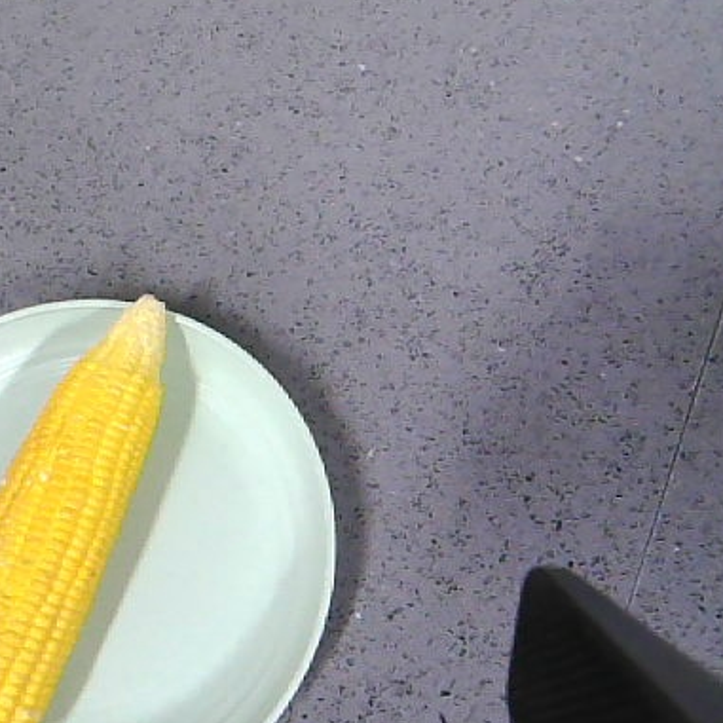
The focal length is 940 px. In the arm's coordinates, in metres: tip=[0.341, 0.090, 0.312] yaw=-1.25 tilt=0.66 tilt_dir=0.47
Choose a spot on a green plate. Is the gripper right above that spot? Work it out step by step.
Green plate: pixel (196, 646)
Spot straight below the gripper: (313, 659)
Offset right in the picture: about -0.044 m
Offset up in the picture: about 0.004 m
Picture right, in the arm's axes = (cos(yaw), sin(yaw)) = (cos(-1.25), sin(-1.25)) = (0.315, -0.949)
Picture up, in the arm's axes = (-sin(yaw), cos(yaw)) = (0.949, 0.315)
Move = offset right * picture right + offset up * picture up = -0.044 * (0.315, -0.949) + 0.004 * (0.949, 0.315) = (-0.010, 0.043) m
Goal = tip + move = (0.341, 0.090) + (-0.010, 0.043) = (0.331, 0.133) m
Distance to move = sqrt((-0.010)^2 + 0.043^2) = 0.044 m
Lined up (within 0.02 m)? 0.044 >= 0.02, so no
